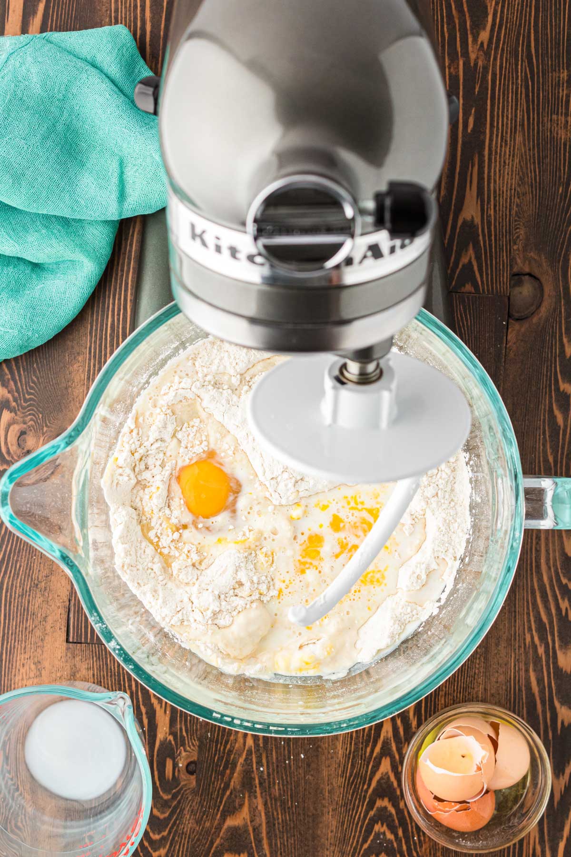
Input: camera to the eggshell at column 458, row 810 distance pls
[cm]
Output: 67.7
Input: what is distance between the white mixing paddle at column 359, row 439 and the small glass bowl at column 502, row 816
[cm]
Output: 35.1
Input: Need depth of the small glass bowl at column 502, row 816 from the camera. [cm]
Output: 69.1
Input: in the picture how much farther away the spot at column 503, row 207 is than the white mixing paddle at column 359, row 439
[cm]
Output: 25.2
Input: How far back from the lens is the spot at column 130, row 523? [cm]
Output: 66.2
